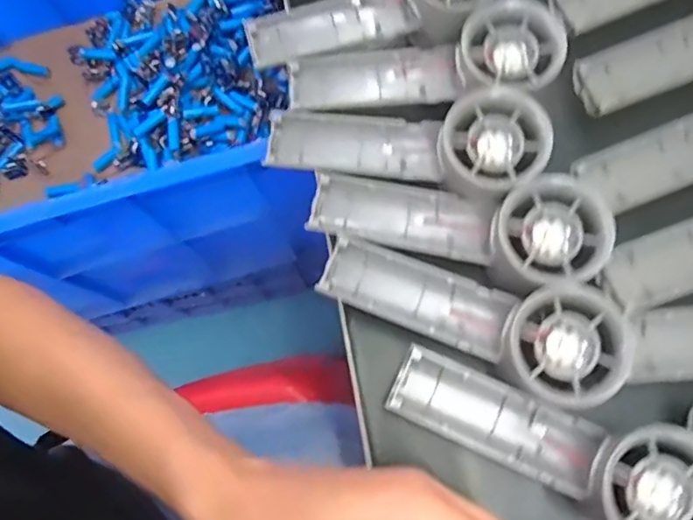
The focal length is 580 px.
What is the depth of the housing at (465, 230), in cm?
32.7
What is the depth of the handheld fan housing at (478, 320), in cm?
31.0
